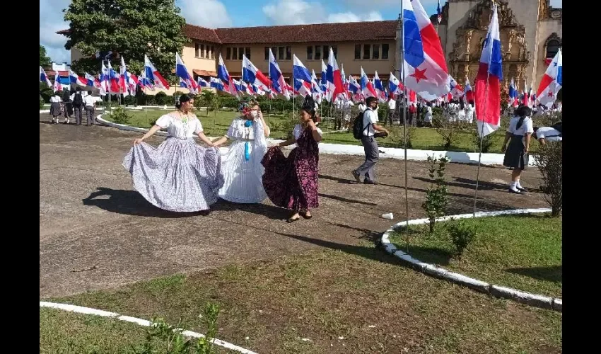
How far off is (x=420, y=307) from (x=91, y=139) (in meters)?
15.4

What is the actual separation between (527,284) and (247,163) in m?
4.53

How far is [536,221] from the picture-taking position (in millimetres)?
7410

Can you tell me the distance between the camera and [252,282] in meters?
4.86

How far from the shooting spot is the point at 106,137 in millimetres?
18156

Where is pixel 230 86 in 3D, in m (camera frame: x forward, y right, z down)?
(23.58, -3.15, -4.07)

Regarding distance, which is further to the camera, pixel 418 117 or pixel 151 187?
pixel 418 117

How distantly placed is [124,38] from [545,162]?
3723 cm

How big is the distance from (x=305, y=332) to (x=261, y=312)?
0.49 metres

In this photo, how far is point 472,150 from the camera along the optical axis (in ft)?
52.6

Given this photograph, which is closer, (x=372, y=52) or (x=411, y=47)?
(x=411, y=47)

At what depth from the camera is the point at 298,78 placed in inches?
774

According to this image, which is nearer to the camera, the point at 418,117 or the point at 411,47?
the point at 411,47

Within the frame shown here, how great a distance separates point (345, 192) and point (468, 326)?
5.63m

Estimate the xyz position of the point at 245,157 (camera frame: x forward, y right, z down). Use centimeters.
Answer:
(808, -85, -30)

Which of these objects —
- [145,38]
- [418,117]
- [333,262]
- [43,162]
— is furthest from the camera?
[145,38]

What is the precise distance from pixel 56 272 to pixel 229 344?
91.5 inches

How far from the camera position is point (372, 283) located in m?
4.93

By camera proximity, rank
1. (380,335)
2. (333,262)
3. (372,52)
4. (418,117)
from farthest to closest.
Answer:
(372,52) → (418,117) → (333,262) → (380,335)

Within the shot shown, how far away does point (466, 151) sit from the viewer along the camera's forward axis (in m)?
15.5

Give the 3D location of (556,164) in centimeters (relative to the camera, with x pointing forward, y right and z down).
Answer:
(758, 372, -18)

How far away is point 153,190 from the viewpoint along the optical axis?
7.14 m

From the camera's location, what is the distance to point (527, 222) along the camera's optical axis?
24.0 ft
